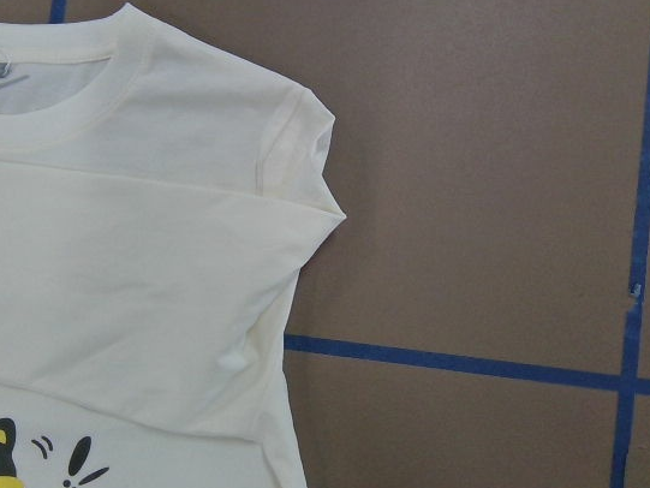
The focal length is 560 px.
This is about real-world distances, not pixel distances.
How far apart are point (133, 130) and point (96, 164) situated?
0.033 m

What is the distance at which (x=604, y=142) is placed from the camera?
1.196 feet

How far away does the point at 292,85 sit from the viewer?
1.199 feet

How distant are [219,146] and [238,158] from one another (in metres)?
0.015

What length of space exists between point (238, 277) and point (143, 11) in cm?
19.1

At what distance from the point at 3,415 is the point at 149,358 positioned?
3.90 inches

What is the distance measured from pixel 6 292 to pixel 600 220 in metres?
0.383

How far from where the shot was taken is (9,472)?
1.126 feet

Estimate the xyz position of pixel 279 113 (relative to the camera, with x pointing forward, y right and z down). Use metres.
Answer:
(0.365, -0.030, -0.086)

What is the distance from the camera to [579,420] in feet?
1.165

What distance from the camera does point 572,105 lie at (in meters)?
0.366

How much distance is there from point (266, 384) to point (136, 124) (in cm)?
19.1

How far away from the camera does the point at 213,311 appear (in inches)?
14.03

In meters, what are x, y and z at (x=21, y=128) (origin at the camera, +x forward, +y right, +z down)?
(0.364, -0.204, -0.078)

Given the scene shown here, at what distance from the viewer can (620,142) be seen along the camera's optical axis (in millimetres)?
365

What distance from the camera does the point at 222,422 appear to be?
345 millimetres

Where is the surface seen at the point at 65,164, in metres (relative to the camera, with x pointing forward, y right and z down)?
(0.362, -0.172, -0.053)

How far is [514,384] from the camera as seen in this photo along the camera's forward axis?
0.356m
